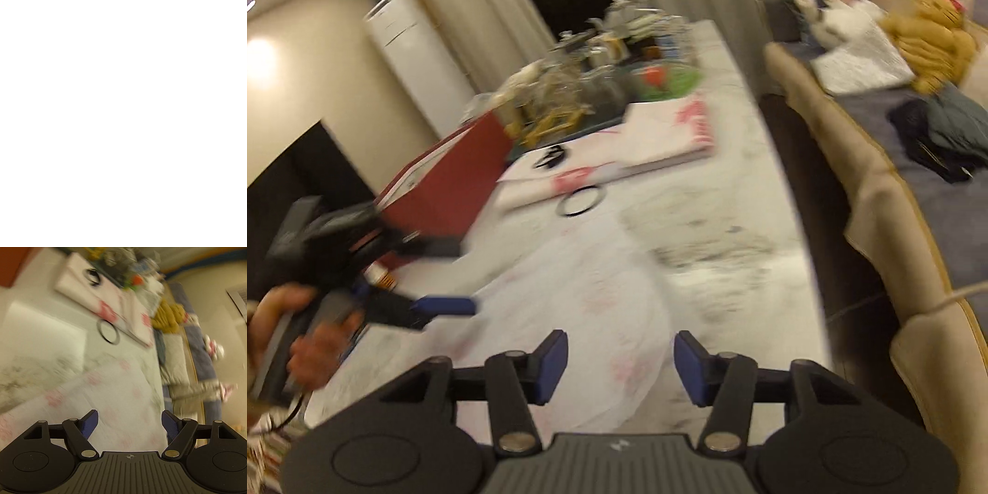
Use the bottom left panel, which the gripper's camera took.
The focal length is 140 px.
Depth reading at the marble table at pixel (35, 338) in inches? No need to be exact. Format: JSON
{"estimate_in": 6}

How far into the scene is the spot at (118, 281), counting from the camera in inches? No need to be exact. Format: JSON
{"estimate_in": 13}

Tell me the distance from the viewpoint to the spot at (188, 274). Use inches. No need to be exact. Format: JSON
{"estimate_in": 67}

